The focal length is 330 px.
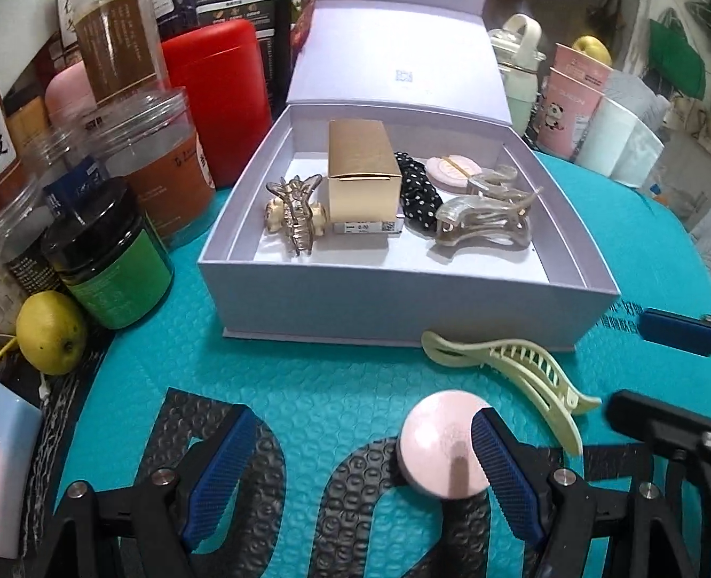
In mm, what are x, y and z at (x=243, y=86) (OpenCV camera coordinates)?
(-94, -174, 228)

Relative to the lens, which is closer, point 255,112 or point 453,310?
point 453,310

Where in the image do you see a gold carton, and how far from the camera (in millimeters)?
[362,173], 189 millimeters

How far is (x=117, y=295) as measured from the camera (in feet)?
0.53

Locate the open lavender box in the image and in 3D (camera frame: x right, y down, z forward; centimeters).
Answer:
(405, 302), at (2.3, 0.6, 15.1)

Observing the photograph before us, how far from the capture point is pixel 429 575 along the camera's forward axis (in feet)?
0.33

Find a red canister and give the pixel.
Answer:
(223, 99)

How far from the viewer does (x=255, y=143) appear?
0.889 feet

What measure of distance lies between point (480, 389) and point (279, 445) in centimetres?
11.0

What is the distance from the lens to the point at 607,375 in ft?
0.55

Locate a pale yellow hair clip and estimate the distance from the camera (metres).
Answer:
(517, 371), 0.154 metres

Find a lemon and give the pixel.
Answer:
[53, 334]

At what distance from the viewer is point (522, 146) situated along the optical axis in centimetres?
25.9

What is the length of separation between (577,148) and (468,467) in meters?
0.48

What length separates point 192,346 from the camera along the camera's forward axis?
0.572ft

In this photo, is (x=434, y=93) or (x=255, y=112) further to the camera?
(x=434, y=93)

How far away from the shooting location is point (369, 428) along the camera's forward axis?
0.15 m

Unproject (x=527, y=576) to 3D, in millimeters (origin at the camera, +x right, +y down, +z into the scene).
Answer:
(85, 136, 96)

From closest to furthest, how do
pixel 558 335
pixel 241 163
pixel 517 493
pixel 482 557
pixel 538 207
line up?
pixel 517 493 < pixel 482 557 < pixel 558 335 < pixel 538 207 < pixel 241 163

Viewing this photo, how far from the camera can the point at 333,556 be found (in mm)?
108

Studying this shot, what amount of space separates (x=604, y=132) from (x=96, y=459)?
2.053ft

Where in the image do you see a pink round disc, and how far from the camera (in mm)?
(440, 448), 124 mm

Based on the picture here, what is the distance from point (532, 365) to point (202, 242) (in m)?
0.24
